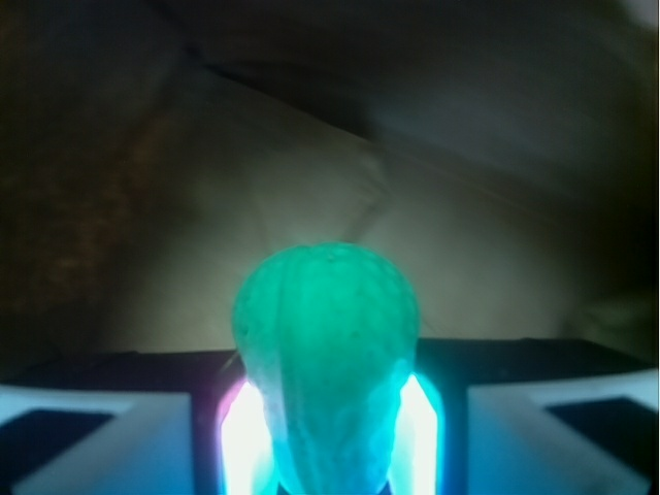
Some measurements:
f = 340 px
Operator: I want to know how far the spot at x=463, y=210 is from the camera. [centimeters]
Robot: roughly 13.8 centimeters
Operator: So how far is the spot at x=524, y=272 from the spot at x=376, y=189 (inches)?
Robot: roughly 2.8 inches
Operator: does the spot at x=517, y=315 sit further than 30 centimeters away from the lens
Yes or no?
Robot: no
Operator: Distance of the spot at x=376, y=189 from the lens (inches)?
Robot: roughly 5.6 inches
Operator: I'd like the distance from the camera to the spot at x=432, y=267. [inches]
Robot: roughly 5.5 inches
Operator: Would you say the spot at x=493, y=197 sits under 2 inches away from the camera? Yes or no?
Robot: no
